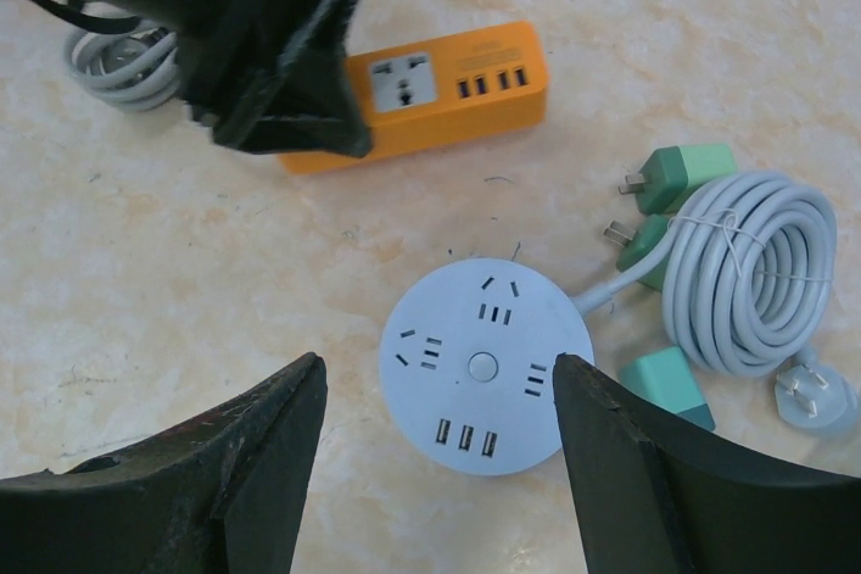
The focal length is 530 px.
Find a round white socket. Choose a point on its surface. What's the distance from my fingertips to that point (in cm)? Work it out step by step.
Where the fingertips would meet: pixel (443, 364), depth ≈ 14.9 cm
Round white socket: pixel (484, 324), depth ≈ 26.1 cm
Forward = object depth − fingertip depth = 26.1 − 14.9 = 11.2 cm
Right of the fingertips ≈ 1.7 cm
Down from the fingertips ≈ -0.4 cm
Straight-line distance = √(forward² + right² + down²) = √(11.2² + 1.7² + (-0.4)²) = 11.3 cm
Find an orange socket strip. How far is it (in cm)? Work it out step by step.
Pixel: (451, 89)
Edge pixels: (398, 47), (420, 149)
Apparent size = √((420 − 398)² + (149 − 47)²) = 104 px
Real size ≈ 5.5 cm
Distance = focal length × real size / apparent size = 530 × 5.5 / 104 = 28.0 cm
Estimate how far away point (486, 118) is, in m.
0.289
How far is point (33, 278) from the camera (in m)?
0.315
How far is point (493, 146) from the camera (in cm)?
34.7
